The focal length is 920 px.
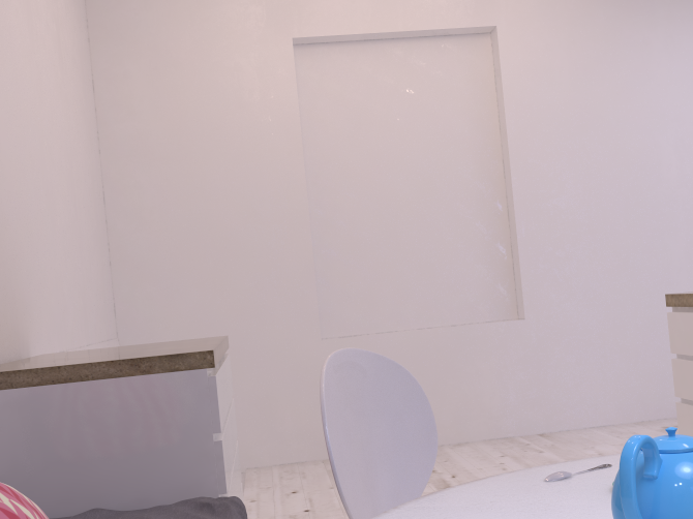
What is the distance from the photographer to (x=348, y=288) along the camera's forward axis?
5.53 meters

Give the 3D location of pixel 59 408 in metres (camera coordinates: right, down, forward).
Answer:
(-0.71, 0.37, 2.30)

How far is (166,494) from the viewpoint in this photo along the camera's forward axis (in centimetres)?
231

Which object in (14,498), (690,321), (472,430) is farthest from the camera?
(472,430)

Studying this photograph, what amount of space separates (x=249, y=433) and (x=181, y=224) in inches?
49.9

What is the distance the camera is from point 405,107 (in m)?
5.62

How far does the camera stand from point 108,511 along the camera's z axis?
2.21m

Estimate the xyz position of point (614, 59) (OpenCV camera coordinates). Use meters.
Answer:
(1.65, -1.23, 5.61)

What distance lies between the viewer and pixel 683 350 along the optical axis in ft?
10.2

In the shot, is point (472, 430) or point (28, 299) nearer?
point (28, 299)

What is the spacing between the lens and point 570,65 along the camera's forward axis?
18.3ft

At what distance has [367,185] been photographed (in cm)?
557

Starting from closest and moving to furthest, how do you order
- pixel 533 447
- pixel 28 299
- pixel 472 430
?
pixel 28 299, pixel 533 447, pixel 472 430

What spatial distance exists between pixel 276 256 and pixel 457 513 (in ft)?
13.6

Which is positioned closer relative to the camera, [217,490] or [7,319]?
[217,490]

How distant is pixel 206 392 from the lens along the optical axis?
2332 mm

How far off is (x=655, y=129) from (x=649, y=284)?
96 cm

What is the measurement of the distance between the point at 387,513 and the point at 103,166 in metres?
4.33

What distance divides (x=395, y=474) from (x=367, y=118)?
12.9 ft

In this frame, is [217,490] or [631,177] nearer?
[217,490]

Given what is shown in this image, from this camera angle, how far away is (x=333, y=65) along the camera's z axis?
5589 mm

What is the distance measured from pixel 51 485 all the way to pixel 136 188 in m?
3.20

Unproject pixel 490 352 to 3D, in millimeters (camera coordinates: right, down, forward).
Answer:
(865, 555, 5455)
